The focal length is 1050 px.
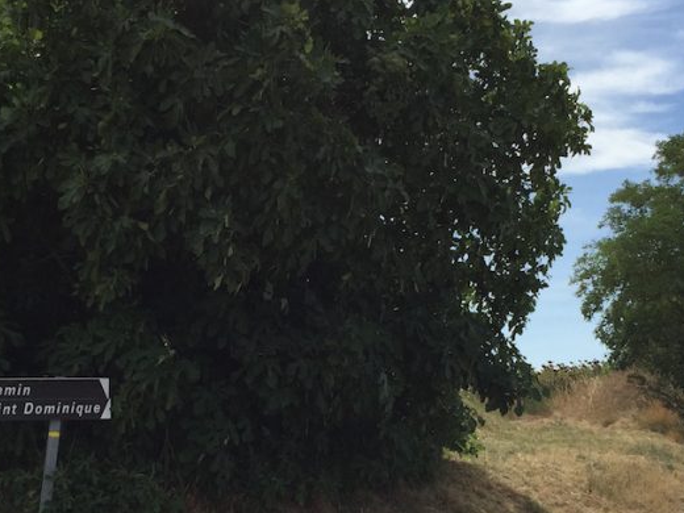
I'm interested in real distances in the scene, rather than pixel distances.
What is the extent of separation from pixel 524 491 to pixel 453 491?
1975mm

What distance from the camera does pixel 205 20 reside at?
1131 cm

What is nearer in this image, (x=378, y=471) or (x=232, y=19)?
(x=232, y=19)

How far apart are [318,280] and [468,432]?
4583mm

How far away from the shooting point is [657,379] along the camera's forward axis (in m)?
36.0

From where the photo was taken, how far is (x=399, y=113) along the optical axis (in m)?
11.7

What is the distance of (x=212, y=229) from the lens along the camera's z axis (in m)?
10.0

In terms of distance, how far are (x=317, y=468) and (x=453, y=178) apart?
4.00 meters

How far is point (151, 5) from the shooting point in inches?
429

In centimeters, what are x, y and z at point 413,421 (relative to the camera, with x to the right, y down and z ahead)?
(93, 214, 1350)

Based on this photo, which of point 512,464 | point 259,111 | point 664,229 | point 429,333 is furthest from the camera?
point 664,229

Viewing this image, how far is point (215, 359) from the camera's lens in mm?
11956

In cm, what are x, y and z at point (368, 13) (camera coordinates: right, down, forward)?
(29, -263, 1178)

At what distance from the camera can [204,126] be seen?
10947 millimetres

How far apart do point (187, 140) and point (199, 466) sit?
377cm

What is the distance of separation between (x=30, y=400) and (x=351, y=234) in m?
3.63

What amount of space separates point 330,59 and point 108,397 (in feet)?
13.3

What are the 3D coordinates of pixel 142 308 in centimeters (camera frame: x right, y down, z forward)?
(-222, 58, 1158)

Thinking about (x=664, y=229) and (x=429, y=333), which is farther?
(x=664, y=229)

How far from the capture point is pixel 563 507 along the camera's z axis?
54.0 ft

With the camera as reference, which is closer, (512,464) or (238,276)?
(238,276)

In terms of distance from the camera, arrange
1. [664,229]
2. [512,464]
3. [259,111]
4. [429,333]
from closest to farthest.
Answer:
[259,111] < [429,333] < [512,464] < [664,229]

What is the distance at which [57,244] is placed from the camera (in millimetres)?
11793
